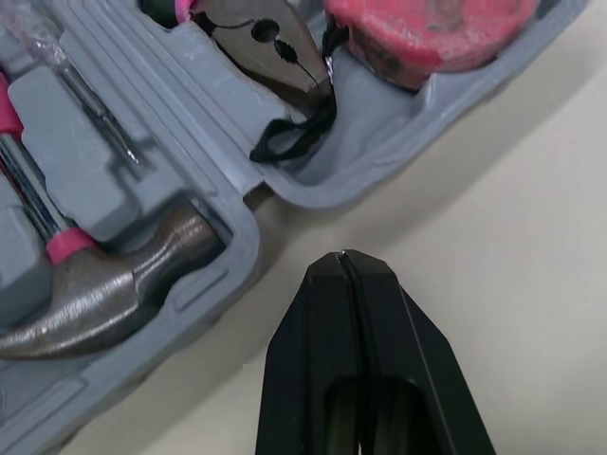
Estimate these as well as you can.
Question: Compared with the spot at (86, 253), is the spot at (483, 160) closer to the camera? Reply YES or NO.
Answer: NO.

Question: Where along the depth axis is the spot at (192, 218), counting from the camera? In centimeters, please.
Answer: 10.3cm.

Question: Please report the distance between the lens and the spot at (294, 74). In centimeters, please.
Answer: 11.6cm.

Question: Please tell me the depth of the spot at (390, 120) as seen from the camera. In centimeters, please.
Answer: 11.8cm.

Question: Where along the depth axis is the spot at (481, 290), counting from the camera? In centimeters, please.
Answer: 10.8cm.

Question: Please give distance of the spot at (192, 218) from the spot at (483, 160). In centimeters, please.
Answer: 9.4cm.

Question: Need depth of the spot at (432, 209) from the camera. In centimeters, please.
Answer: 11.7cm.

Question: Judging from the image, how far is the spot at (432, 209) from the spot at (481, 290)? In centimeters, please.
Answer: 2.8cm.

